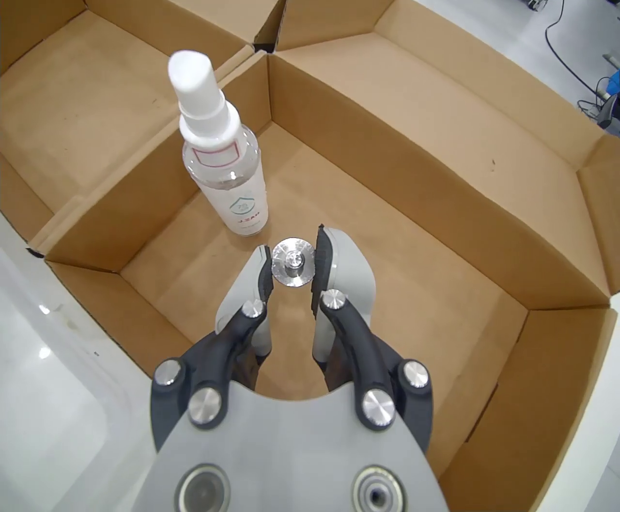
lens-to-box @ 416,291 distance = 197 mm
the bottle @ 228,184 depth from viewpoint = 119 mm
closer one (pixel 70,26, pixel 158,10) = pixel 158,10
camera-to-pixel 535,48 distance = 1234 mm
